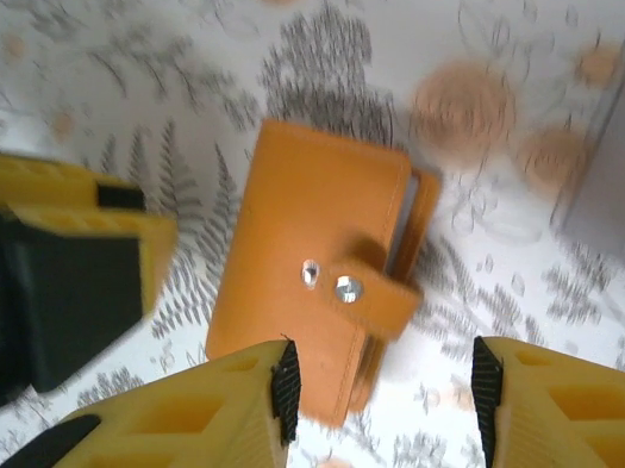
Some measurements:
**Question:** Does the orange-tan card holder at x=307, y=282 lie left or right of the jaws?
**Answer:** left

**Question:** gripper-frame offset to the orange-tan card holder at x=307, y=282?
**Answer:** 1.1 inches to the left; 1.4 inches down; 2.8 inches forward

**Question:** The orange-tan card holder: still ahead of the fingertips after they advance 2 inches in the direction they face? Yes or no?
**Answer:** yes

